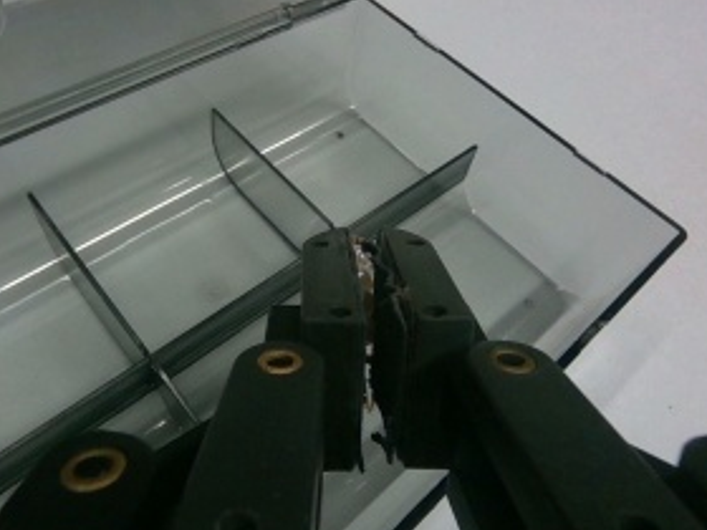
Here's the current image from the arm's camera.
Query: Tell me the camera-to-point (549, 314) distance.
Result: 7.1 in
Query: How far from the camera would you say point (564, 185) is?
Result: 6.4 in
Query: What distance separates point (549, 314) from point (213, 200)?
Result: 4.5 in
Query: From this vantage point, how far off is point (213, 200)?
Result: 7.0 in
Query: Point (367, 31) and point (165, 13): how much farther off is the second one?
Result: 1.4 in
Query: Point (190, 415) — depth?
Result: 5.2 in
